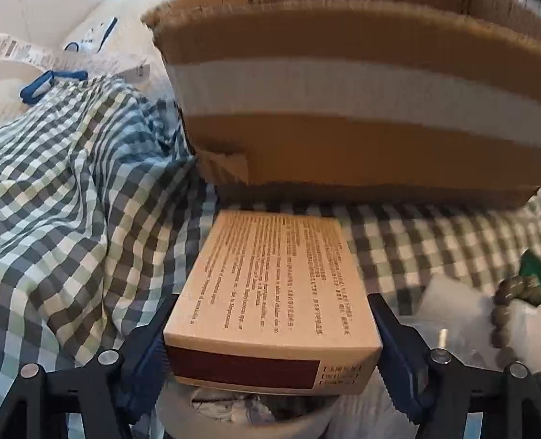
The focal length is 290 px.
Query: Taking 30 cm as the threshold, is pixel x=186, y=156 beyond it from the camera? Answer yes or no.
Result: no
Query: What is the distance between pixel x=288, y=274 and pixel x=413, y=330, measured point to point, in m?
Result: around 0.052 m
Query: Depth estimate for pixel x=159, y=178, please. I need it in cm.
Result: around 18.4 cm
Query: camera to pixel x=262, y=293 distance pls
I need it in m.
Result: around 0.101 m
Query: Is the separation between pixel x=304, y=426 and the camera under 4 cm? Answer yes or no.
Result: no
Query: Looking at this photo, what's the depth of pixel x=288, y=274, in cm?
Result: around 11.3 cm
